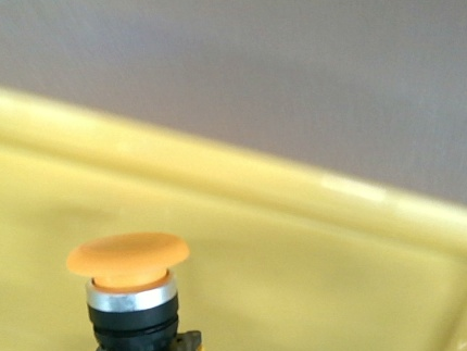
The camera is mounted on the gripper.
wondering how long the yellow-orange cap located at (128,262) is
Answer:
3.8 centimeters
